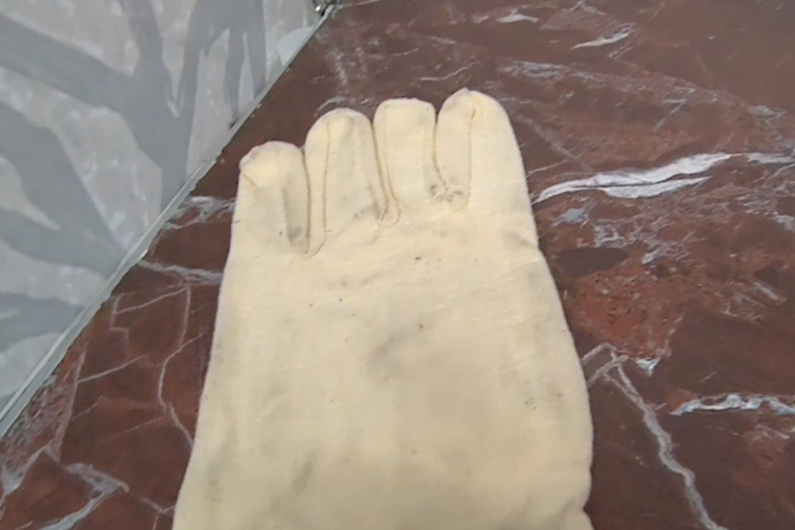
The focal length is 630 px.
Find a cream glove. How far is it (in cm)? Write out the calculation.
Pixel: (380, 369)
Edge pixels: (196, 428), (579, 363)
Size in pixels = √((579 - 196)² + (428 - 363)²) = 388 px
True size ≈ 13.8 cm
Depth = focal length · true size / size in pixels = 630 · 13.8 / 388 = 22.4 cm
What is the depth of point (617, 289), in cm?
24.8
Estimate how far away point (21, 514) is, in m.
0.225
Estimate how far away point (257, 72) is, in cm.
46.2
